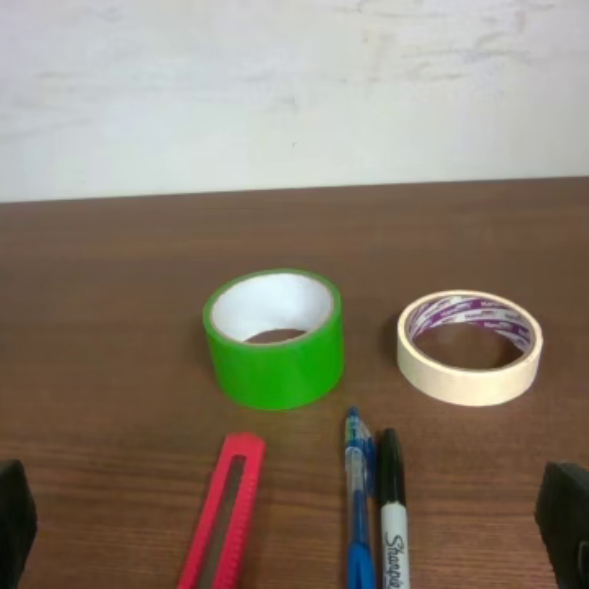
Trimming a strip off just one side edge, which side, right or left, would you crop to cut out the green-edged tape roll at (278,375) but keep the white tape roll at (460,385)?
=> Left.
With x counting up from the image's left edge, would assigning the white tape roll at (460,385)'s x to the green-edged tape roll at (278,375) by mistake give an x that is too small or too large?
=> Too large.
